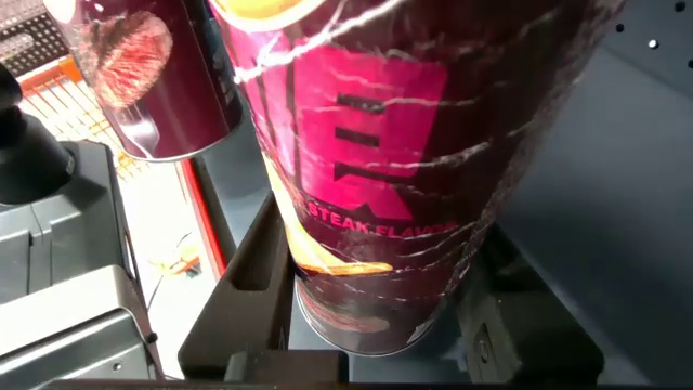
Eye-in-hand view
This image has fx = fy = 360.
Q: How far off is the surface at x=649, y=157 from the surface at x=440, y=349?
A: 0.17 m
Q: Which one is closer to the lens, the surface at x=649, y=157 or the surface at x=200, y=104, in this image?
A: The surface at x=200, y=104
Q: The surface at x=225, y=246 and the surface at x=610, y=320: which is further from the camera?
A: The surface at x=225, y=246
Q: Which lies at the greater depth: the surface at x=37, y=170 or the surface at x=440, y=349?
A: The surface at x=37, y=170
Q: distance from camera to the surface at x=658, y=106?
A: 0.22 m
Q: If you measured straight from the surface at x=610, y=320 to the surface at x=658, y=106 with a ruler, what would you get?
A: 0.15 m
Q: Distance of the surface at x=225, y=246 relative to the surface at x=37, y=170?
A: 0.32 m
